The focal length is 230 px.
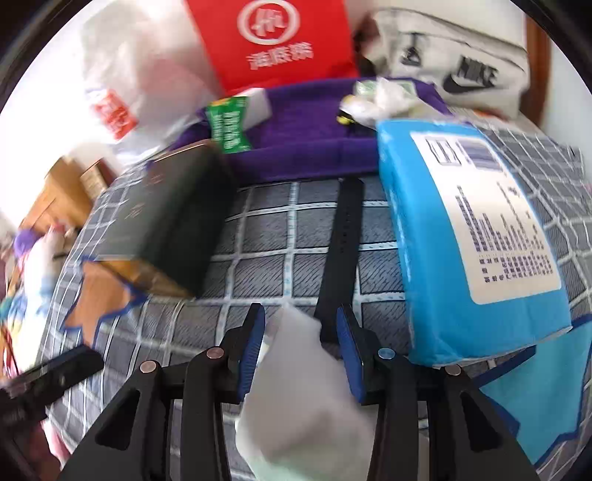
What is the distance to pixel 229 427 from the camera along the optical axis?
0.100m

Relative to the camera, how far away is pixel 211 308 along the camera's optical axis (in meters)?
0.148

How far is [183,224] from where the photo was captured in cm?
13.6

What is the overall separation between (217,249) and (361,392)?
0.494 feet

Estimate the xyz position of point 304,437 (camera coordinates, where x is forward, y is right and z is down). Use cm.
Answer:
(9.1, 0.2, 9.8)

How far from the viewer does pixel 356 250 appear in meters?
0.151

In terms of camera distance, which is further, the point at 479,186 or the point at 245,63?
the point at 245,63

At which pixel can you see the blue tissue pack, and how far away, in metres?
[470,241], 0.075 metres

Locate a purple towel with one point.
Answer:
[306,140]

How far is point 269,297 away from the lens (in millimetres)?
144

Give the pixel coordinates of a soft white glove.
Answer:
(299, 385)

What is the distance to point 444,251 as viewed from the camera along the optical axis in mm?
78

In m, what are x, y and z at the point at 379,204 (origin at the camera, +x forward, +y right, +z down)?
(0.168, 0.061, -0.037)

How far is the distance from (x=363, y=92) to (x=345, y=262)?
0.211 m

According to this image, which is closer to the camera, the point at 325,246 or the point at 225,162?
the point at 325,246

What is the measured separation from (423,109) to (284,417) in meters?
0.288

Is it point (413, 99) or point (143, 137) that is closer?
point (413, 99)

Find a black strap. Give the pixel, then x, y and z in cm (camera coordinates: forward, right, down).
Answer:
[342, 252], at (15.2, 2.8, 0.0)

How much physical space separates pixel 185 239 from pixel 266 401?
113mm

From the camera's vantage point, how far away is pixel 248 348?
0.083 meters

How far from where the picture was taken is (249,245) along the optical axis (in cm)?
17.1
